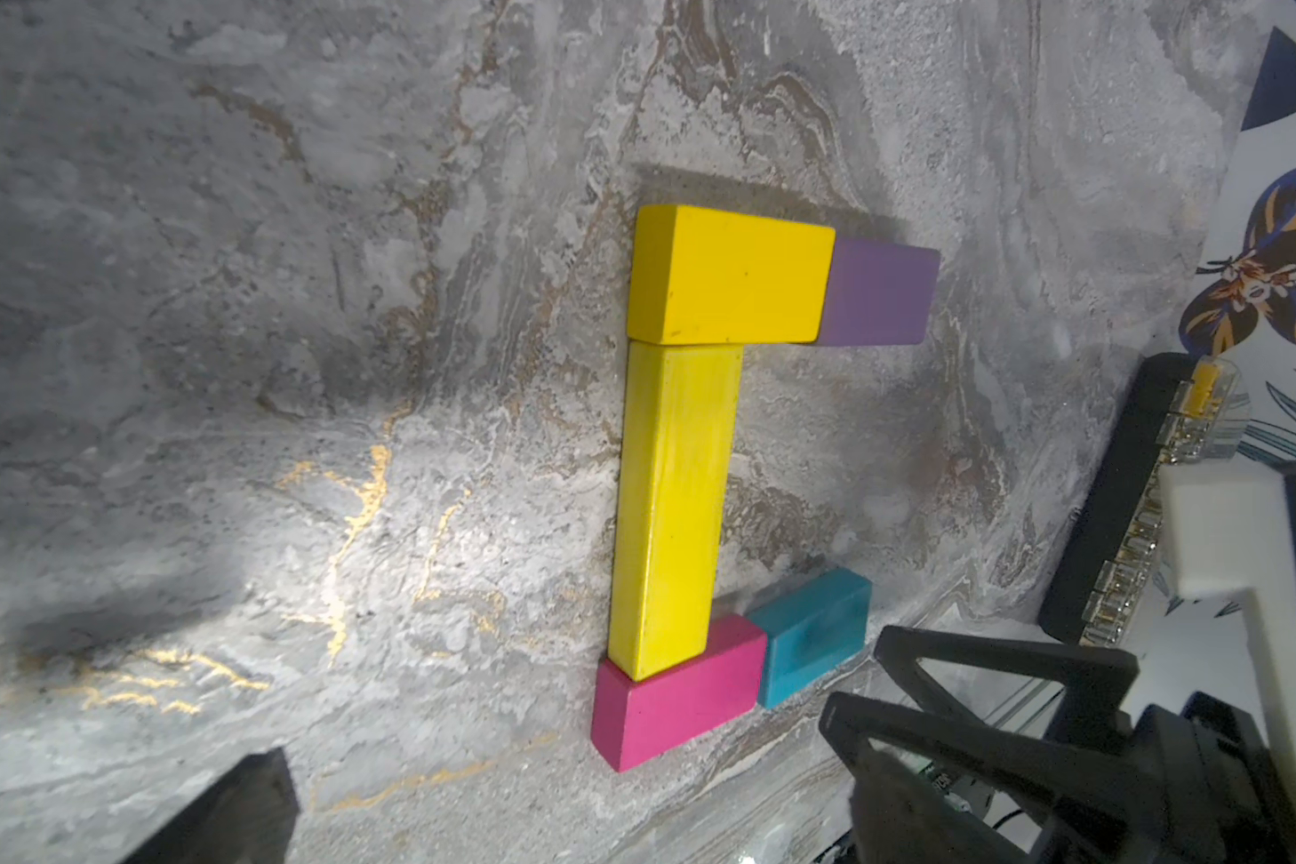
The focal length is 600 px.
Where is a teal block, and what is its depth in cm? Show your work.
Pixel: (812, 623)
Opposite edges: (789, 594), (829, 669)
Size in pixels = sqrt((829 - 789)^2 + (669 - 594)^2) = 85 px
Real size ≈ 3.3 cm
Depth = focal length * real size / size in pixels = 600 * 3.3 / 85 = 23.3 cm
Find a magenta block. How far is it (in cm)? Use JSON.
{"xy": [658, 712], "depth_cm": 17.8}
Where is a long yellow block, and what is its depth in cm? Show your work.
Pixel: (682, 382)
Opposite edges: (662, 670), (686, 347)
Size in pixels = sqrt((686 - 662)^2 + (670 - 347)^2) = 324 px
Real size ≈ 8.7 cm
Depth = focal length * real size / size in pixels = 600 * 8.7 / 324 = 16.1 cm
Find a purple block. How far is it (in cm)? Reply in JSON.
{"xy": [883, 278], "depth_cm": 18.3}
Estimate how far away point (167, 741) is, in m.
0.117
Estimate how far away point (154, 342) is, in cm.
10.0
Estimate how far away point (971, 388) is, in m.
0.268
